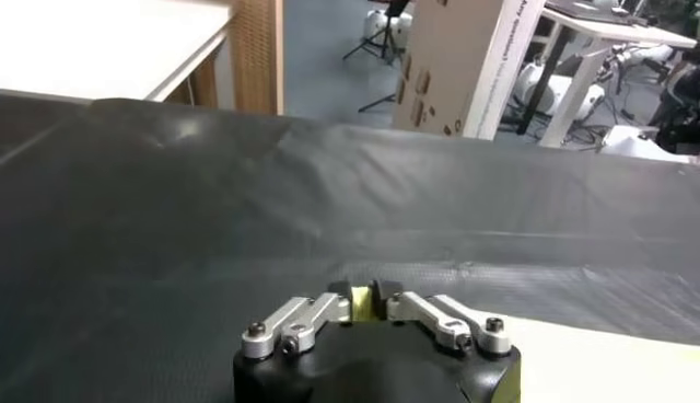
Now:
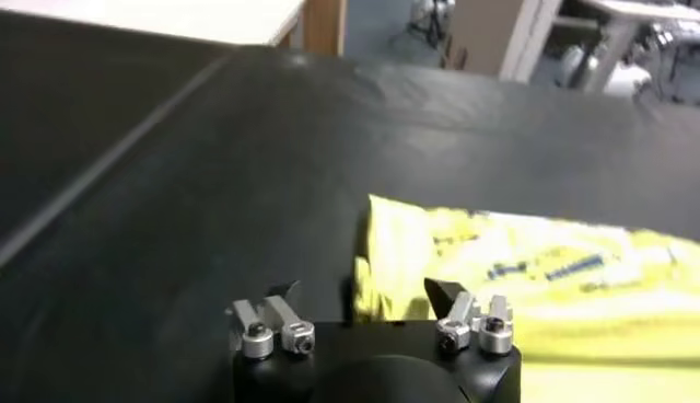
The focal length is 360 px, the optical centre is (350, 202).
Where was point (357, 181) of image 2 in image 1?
out of view
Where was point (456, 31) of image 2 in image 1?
[416, 54]
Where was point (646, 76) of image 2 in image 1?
[601, 92]
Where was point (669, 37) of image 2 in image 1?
[628, 55]
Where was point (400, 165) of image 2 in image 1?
out of view
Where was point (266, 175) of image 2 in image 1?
out of view
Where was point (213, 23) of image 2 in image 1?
[72, 58]
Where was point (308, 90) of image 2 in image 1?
[190, 192]
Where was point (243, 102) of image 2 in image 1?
[41, 239]
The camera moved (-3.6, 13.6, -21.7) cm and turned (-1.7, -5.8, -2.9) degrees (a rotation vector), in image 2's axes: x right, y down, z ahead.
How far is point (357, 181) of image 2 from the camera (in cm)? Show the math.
Match in image 1: out of view, so can't triangulate
Depth: about 36.3 cm
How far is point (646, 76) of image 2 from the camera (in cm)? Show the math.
Match in image 1: (601, 92)
Lens distortion: small
Corrected for the turn = (601, 92) rotated by (1.7, 5.8, 2.9) degrees = (669, 86)
Parallax in x = 669 - 646 = 23 px
Pixels from centre = 669 - 350 = 319 px
Depth = (focal length * move right - pixels from centre * move ahead) / parallax = (360 * (-3.6) - 319 * (-21.7)) / 23 = (-1296 - (-6922.3)) / 23 = 5626.3 / 23 = 244.6 cm
